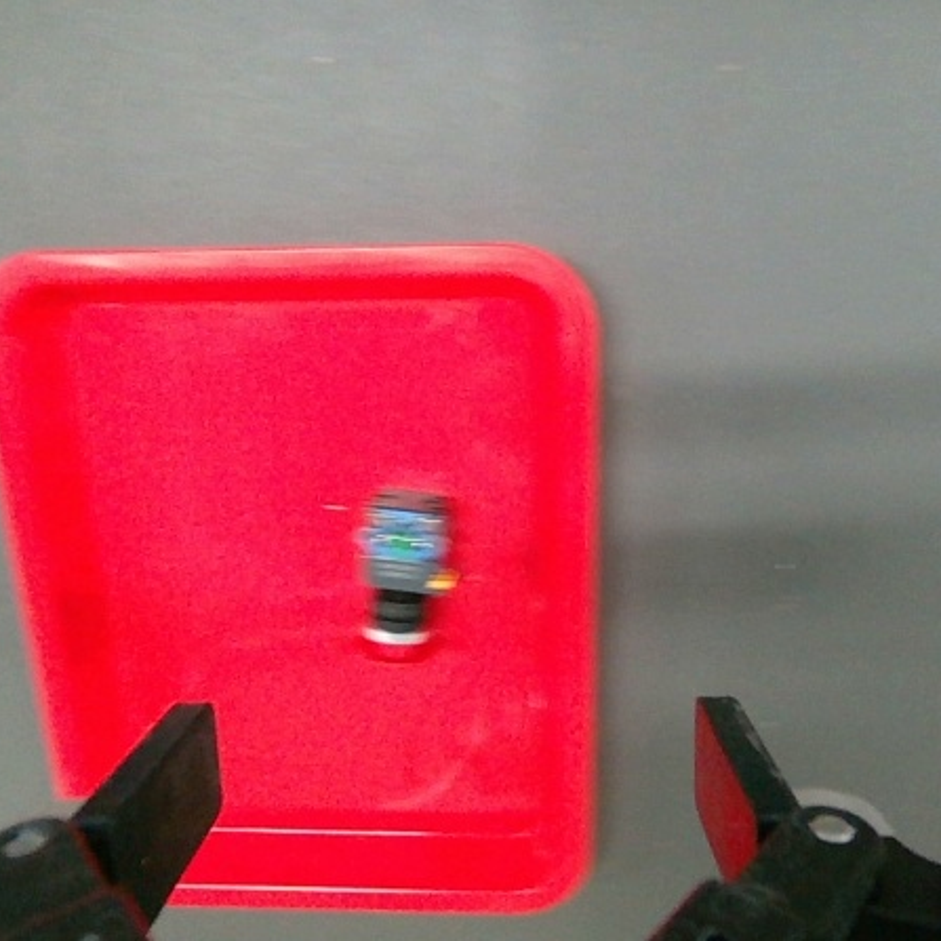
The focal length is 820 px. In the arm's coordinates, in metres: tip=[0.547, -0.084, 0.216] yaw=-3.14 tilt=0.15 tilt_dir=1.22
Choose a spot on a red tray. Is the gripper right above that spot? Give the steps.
Red tray: at (203, 413)
Where the gripper would land: (514, 469)
Offset right in the image ≈ -0.145 m
Offset up in the image ≈ 0.028 m
Image right, in the arm's axes = (cos(yaw), sin(yaw)) = (cos(-3.14), sin(-3.14)) = (-1.000, -0.002)
Image up, in the arm's axes = (-sin(yaw), cos(yaw)) = (0.002, -1.000)
Move = offset right × image right + offset up × image up = -0.145 × (-1.000, -0.002) + 0.028 × (0.002, -1.000) = (0.145, -0.028) m
Goal = tip + move = (0.547, -0.084) + (0.145, -0.028) = (0.692, -0.112) m
Distance to move = √(0.145² + (-0.028)²) = 0.148 m
Lined up (within 0.02 m)? 0.148 ≥ 0.02, so no
